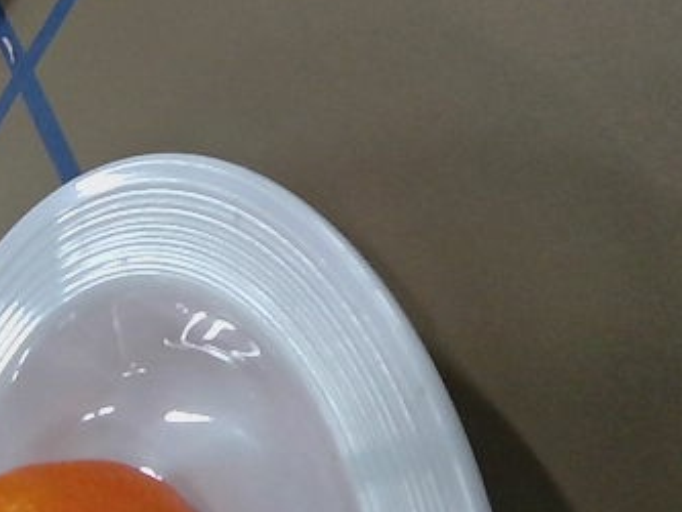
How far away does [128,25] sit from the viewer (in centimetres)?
30.4

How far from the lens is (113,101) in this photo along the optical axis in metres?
0.30

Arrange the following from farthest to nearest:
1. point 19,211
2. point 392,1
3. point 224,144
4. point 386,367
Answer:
point 19,211 > point 224,144 > point 392,1 > point 386,367

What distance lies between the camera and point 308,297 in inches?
7.18

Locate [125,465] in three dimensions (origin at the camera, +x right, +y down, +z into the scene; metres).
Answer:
(-0.053, 0.052, 0.233)

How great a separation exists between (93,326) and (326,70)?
88 mm

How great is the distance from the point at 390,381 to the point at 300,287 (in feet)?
0.10

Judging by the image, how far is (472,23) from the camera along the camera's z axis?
0.696ft

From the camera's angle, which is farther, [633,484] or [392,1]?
[392,1]

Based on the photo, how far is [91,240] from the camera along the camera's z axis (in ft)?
0.77

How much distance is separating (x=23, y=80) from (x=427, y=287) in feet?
0.67

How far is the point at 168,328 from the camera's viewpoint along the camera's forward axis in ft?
0.74

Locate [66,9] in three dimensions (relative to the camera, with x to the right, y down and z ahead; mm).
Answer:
(-97, -88, 330)

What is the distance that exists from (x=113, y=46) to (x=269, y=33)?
7.5cm

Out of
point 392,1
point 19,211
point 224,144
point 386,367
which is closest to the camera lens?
point 386,367

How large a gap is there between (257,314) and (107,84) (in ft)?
0.47

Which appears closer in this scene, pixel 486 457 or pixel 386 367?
pixel 386 367

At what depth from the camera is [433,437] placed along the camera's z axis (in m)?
0.16

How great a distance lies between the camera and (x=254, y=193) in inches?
7.66

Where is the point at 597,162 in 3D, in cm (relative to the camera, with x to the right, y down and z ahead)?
(5.0, -1.8, 18.7)

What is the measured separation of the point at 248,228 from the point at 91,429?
88mm

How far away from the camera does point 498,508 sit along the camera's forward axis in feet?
0.62
